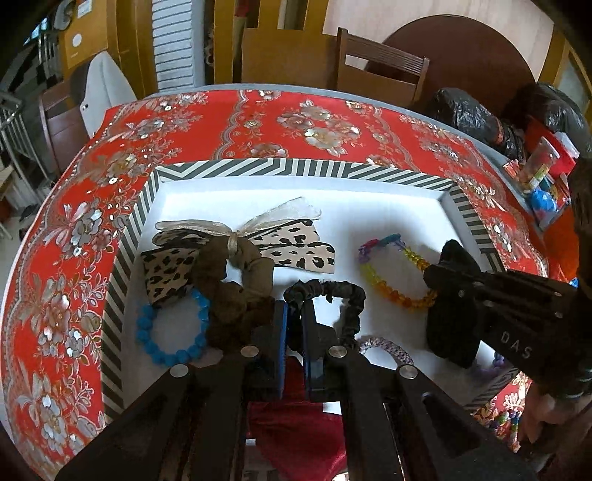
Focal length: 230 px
Depth estimate for the black scrunchie at pixel (332, 293), please.
=> around 0.153 metres
Please compare the spot at pixel (431, 308) and the striped tray at pixel (303, 168) and say which is nearer to the camera.
=> the spot at pixel (431, 308)
Is distance camera to the spot at pixel (334, 366) smaller than 0.1 metres?
=> yes
Say the depth of the spot at pixel (130, 311).
=> around 0.120 metres
Would you say the spot at pixel (278, 55) sits under 1.5 metres away from the camera?
=> yes
Compute the norm of the vector from the black scrunchie at pixel (332, 293) to the striped tray at pixel (303, 168).
=> around 0.113 metres
